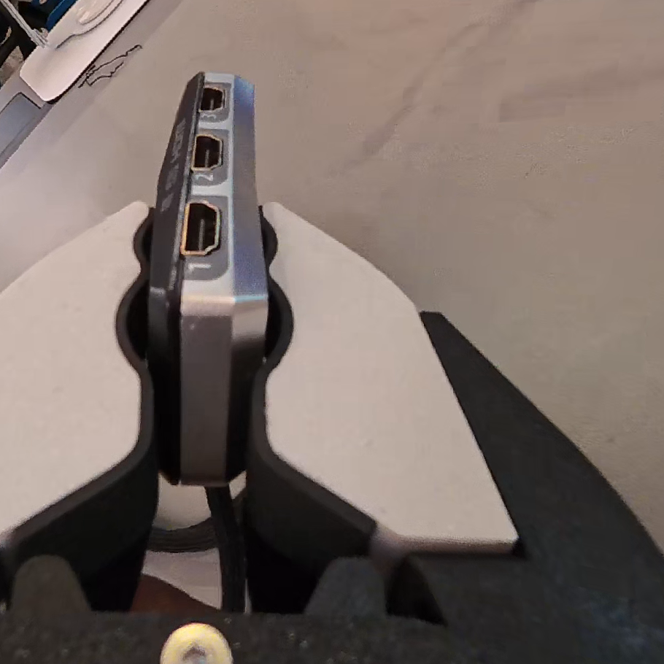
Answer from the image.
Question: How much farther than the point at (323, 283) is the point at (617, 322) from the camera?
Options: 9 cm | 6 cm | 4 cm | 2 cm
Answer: 9 cm

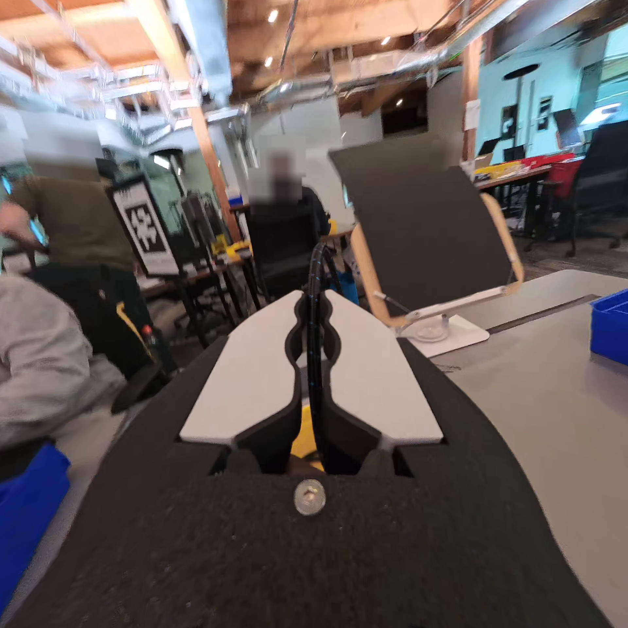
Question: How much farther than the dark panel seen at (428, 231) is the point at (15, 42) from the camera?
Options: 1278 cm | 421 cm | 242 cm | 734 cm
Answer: 242 cm

